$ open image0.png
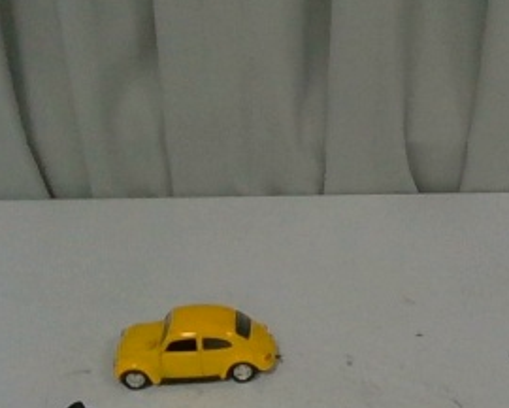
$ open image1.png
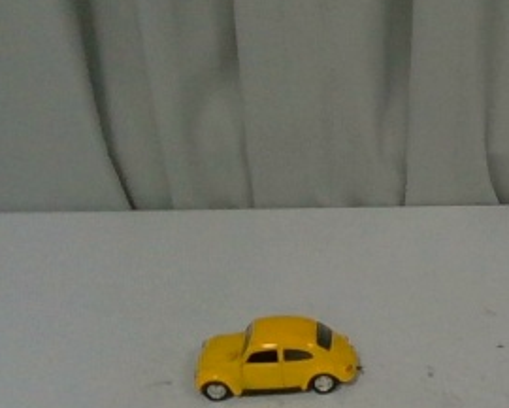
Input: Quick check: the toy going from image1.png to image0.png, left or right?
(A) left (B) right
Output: (A) left
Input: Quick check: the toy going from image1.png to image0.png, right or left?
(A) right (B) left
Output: (B) left
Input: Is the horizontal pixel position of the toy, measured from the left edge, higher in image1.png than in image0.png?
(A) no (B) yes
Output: (B) yes
